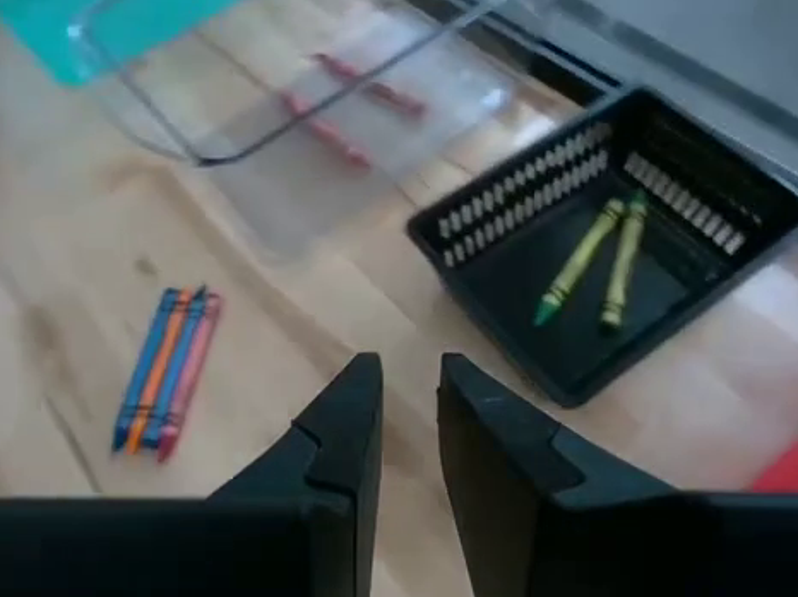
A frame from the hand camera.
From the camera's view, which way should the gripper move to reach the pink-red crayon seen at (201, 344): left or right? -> Left.
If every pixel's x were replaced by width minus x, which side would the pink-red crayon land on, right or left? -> Right.
